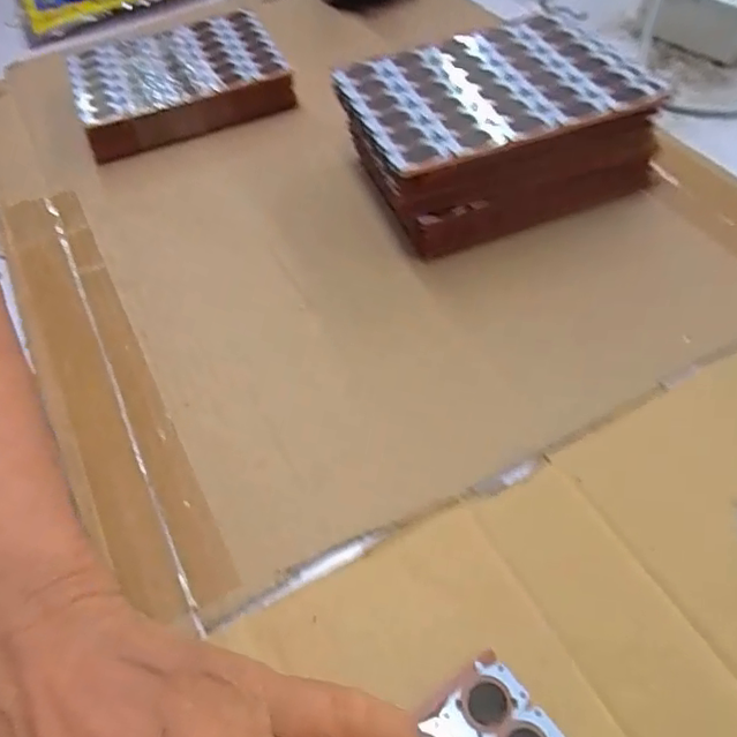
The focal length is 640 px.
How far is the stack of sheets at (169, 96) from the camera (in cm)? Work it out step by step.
Opposite edges: (76, 111), (280, 53)
True size: about 16.1 cm
Size in the image = sqrt((280 - 76)^2 + (111 - 53)^2) = 212 px
Distance from the camera = focal length * true size / size in the image = 640 * 16.1 / 212 = 48.6 cm
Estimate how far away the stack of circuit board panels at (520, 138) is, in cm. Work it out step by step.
Opposite edges: (368, 178), (663, 85)
True size: about 18.6 cm
Size in the image = sqrt((663 - 368)^2 + (178 - 85)^2) = 309 px
Distance from the camera = focal length * true size / size in the image = 640 * 18.6 / 309 = 38.5 cm
